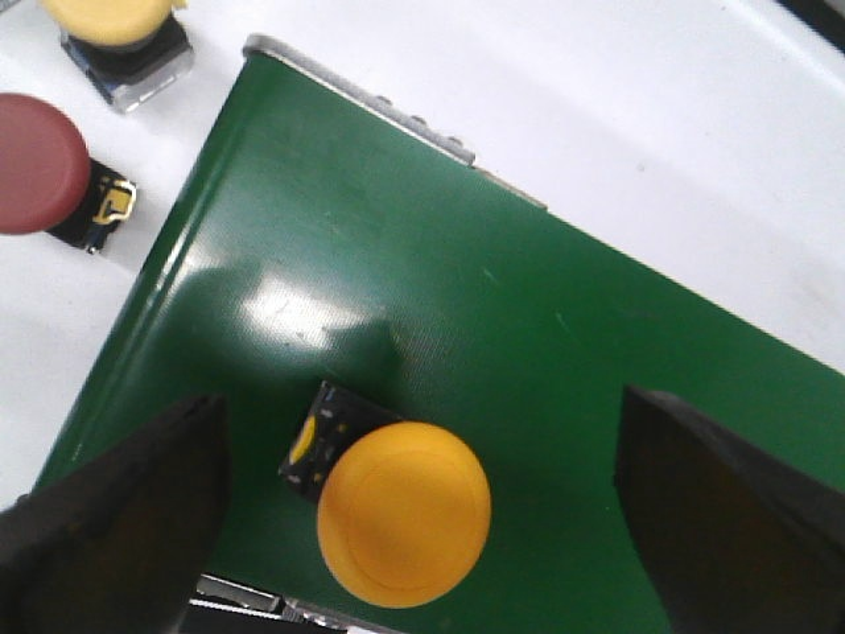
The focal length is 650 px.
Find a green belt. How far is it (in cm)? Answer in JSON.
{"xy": [528, 305], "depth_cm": 22.6}
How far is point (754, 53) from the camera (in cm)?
33.8
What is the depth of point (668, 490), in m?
0.095
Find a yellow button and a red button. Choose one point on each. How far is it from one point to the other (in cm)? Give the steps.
Yellow button: at (403, 513), depth ≈ 14.6 cm
Red button: at (37, 160), depth ≈ 17.6 cm
Gap in the image plane ≈ 13.1 cm
Depth gap = 17.6 - 14.6 = 3.0 cm
Total distance = √(gap in the image plane² + depth gap²) = √(13.1² + 3.0²) = 13.4 cm
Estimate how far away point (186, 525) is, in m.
0.090
